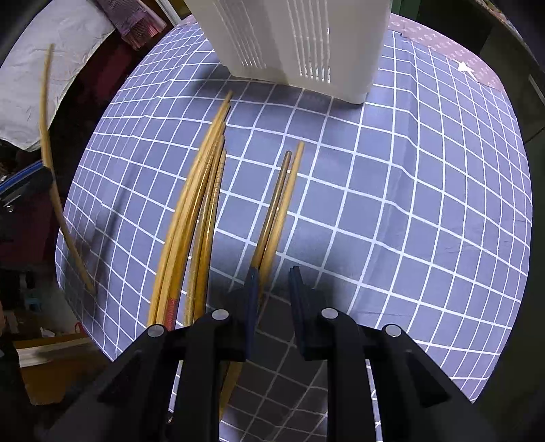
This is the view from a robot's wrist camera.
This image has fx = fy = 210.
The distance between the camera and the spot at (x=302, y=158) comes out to 14 cm.
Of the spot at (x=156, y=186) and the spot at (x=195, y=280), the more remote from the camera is the spot at (x=156, y=186).
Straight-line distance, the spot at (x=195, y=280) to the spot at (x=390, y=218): 14 cm.
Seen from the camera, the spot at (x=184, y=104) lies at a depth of 17 cm.
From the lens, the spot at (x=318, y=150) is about 14 cm away.
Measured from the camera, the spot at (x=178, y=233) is 15 cm away.
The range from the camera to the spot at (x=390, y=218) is 12 cm.
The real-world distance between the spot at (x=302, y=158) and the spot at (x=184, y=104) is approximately 14 cm.
